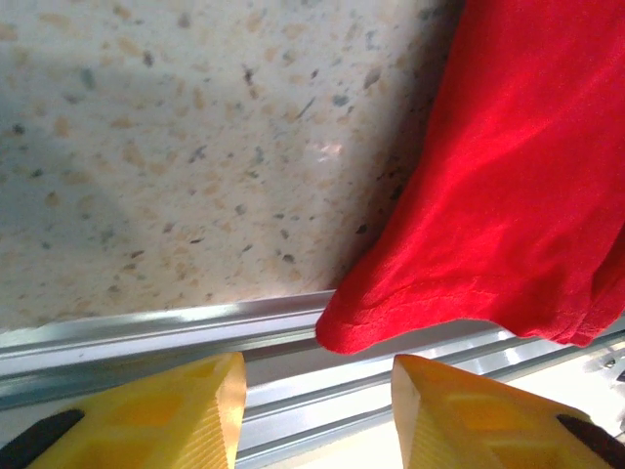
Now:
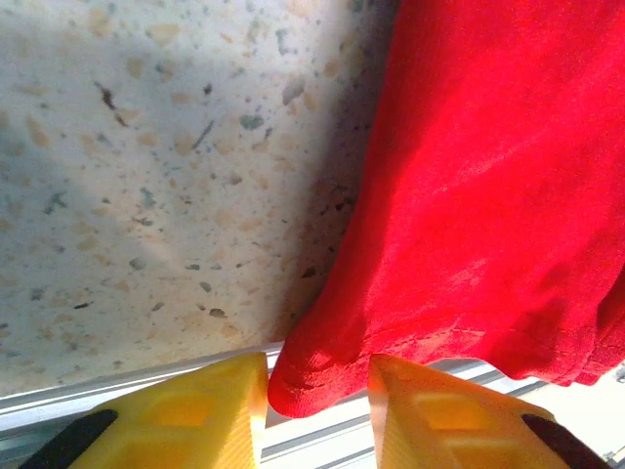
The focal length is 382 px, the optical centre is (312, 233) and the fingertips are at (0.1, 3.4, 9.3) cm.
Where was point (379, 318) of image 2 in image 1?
[413, 272]
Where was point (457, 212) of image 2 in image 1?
[483, 183]
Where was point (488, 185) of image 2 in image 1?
[509, 161]
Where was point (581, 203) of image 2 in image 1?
[582, 183]
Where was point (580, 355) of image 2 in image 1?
[576, 315]
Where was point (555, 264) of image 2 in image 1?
[558, 235]
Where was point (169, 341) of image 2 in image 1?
[249, 280]
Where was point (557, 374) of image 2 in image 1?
[556, 332]
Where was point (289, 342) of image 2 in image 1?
[338, 291]
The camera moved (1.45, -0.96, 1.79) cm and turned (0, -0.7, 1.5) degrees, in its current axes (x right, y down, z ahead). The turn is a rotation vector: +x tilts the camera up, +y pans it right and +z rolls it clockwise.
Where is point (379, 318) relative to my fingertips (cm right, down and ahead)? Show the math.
In image 1: (413, 272)
Lens distortion: small
Without the rotation = (413, 272) rotated by (0, 0.7, -1.5) degrees = (419, 269)
Shift in y = 269 - 318 = -49 px
Pixels from centre = 269 - 233 = 36 px
Depth = (focal length × move down - pixels from centre × move ahead) / shift = (382 × (-0.96) - 36 × 1.79) / (-49) = (-366.72 - 64.44) / (-49) = -431.16 / (-49) = 8.8 cm
Right of the camera = (x - centre x) × depth / focal length = (379 - 312) × 8.8 / 382 = 1.5 cm
Down from the camera = (y - centre y) × depth / focal length = (318 - 233) × 8.8 / 382 = 2.0 cm
From the fingertips = (right, down, depth) - fingertips = (1.5, 2.0, 8.8) - (0.1, 3.4, 9.3) = (1.4, -1.4, -0.5) cm
Between the fingers? maybe
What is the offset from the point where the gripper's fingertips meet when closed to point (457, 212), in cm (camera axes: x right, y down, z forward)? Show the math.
In image 1: (483, 183)
Lens distortion: small
Without the rotation = (483, 183) rotated by (0, 0.7, -1.5) degrees = (487, 178)
Shift in y = 178 - 212 = -34 px
Pixels from centre = 178 - 233 = -55 px
Depth = (focal length × move down - pixels from centre × move ahead) / shift = (382 × (-0.96) - (-55) × 1.79) / (-34) = (-366.72 - (-98.45)) / (-34) = -268.27 / (-34) = 7.9 cm
Right of the camera = (x - centre x) × depth / focal length = (457 - 312) × 7.9 / 382 = 3.0 cm
Down from the camera = (y - centre y) × depth / focal length = (212 - 233) × 7.9 / 382 = -0.4 cm
From the fingertips = (right, down, depth) - fingertips = (3.0, -0.4, 7.9) - (0.1, 3.4, 9.3) = (2.9, -3.8, -1.4) cm
Between the fingers? no
